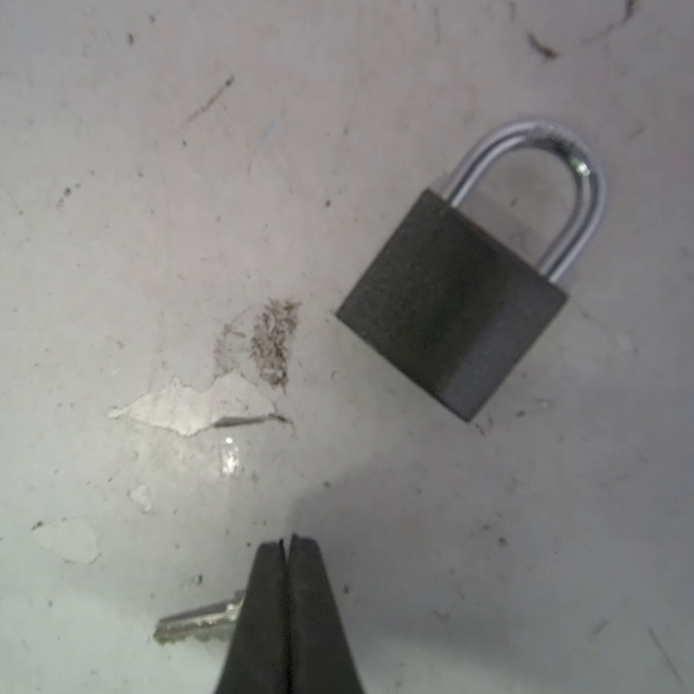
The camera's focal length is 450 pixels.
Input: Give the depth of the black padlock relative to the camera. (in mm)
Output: 82 millimeters
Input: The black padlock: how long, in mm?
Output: 54 millimeters
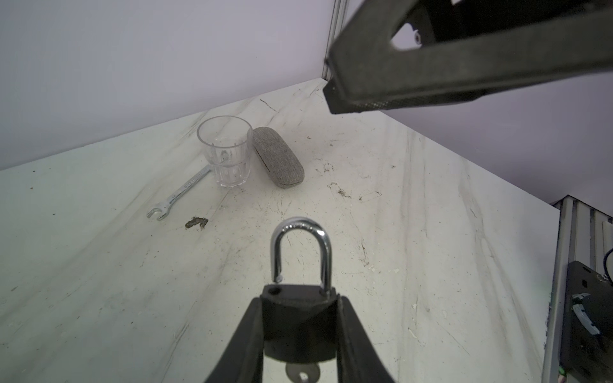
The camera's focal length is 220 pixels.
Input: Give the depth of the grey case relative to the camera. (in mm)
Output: 385 millimeters
